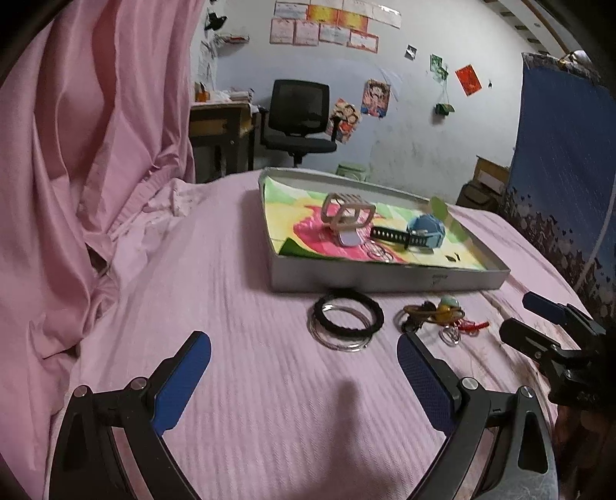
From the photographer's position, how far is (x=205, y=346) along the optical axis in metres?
0.10

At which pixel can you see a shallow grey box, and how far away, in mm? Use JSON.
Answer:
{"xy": [385, 279], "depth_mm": 194}

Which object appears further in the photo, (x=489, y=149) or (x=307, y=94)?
(x=489, y=149)

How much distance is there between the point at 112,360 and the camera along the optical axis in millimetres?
112

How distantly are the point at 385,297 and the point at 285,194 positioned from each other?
22.1 centimetres

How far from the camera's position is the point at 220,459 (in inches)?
3.10

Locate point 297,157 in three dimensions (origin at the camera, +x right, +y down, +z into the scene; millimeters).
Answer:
(-45, -764, 1516)

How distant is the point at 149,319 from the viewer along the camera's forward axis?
0.467 feet

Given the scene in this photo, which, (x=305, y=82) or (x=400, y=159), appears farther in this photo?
(x=400, y=159)

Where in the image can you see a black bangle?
[347, 317]

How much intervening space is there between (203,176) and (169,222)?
144.4cm

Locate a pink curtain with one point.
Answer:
(96, 135)

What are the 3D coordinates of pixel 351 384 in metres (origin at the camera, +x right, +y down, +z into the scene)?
(0.028, 0.068, 0.125)

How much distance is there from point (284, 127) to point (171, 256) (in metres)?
1.74

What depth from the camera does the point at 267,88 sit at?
1503 mm

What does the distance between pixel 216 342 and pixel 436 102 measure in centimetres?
261.8

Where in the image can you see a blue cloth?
[558,154]

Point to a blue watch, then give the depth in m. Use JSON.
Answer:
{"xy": [426, 231], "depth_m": 0.286}

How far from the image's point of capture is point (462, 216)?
526mm

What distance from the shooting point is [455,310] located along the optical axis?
183mm

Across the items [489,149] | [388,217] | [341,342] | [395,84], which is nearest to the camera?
[341,342]

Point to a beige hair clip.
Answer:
[347,215]

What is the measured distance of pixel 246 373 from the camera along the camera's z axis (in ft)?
0.40
